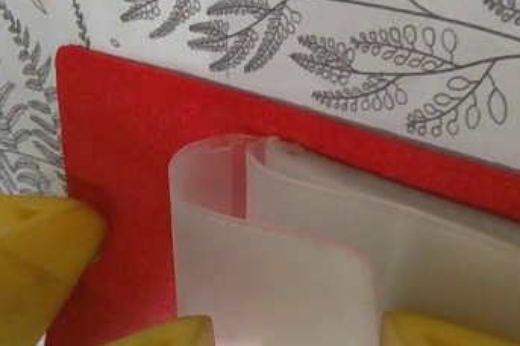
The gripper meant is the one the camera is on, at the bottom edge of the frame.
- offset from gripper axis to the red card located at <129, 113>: Left by 38 millimetres / up by 14 millimetres.
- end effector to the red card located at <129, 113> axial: 56 millimetres.
